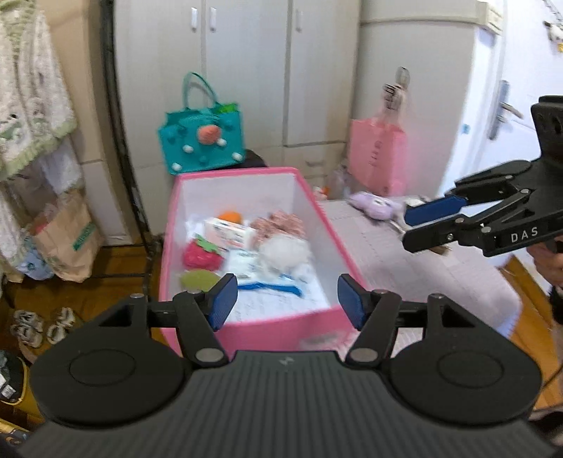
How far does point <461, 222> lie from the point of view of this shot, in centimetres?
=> 15.1 centimetres
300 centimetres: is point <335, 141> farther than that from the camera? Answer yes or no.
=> no
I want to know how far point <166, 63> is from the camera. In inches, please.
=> 31.5 inches
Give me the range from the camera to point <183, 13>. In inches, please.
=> 27.7 inches
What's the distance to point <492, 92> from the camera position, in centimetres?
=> 57.1 centimetres
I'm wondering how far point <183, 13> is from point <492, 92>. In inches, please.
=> 43.9 inches
